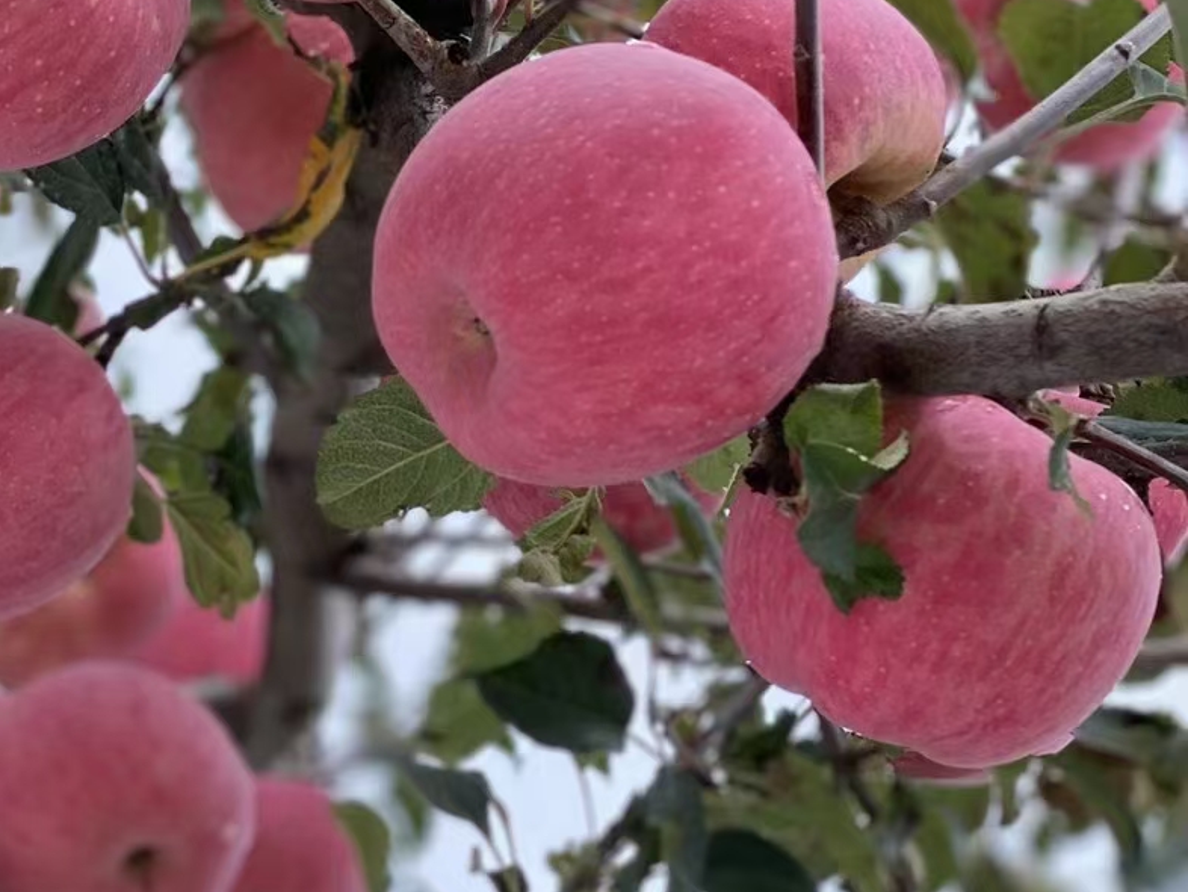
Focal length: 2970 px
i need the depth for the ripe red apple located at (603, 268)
54.6 cm

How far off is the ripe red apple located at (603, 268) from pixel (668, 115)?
3.1 cm

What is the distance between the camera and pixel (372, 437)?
64.1 cm

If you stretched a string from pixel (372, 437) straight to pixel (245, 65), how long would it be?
21.0 cm

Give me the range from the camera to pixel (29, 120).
61.2 cm

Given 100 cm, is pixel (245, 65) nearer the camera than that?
Yes

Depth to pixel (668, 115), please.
55.0 cm

